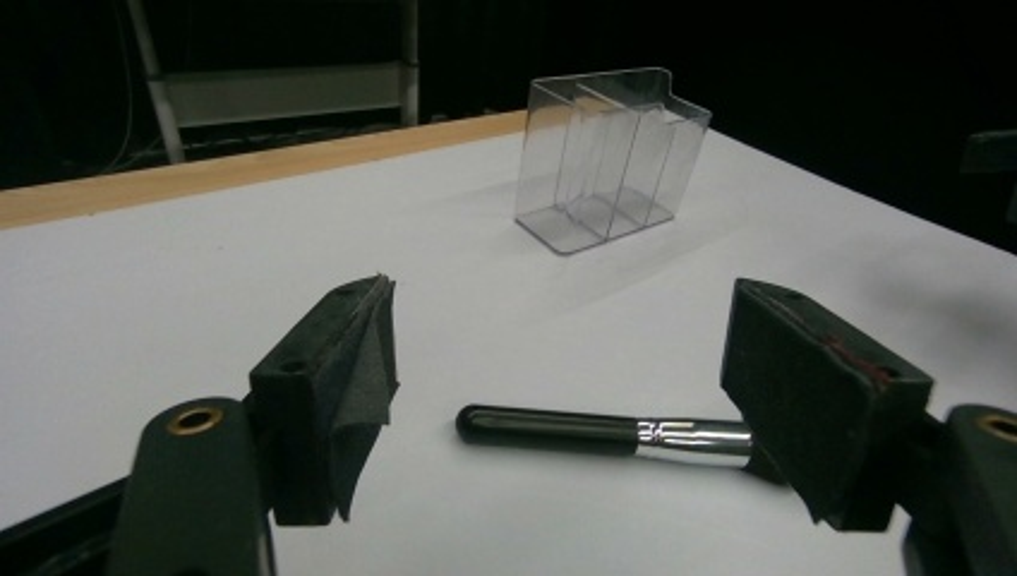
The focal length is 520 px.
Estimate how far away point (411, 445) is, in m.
0.227
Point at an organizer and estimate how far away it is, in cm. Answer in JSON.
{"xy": [615, 133], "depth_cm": 31.5}
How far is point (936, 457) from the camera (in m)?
0.063
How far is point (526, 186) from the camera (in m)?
0.363
